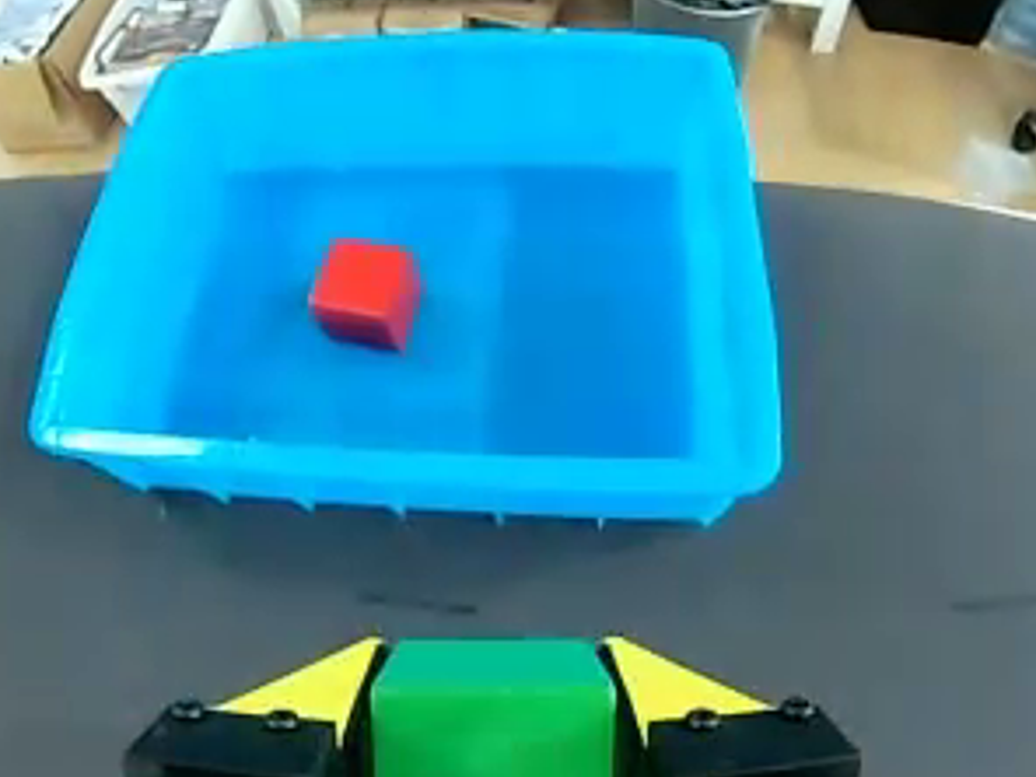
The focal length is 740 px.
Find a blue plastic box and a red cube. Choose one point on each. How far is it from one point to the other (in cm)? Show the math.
Blue plastic box: pixel (113, 358), depth ≈ 24.1 cm
Red cube: pixel (365, 292), depth ≈ 25.1 cm
Difference in the image plane ≈ 9.7 cm
Depth difference = 25.1 - 24.1 = 1.0 cm
Distance = √(difference in the image plane² + depth difference²) = √(9.7² + 1.0²) = 9.8 cm
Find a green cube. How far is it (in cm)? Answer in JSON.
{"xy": [491, 768], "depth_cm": 8.9}
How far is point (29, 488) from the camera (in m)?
0.257
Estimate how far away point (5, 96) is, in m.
1.143
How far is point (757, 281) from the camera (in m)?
0.201
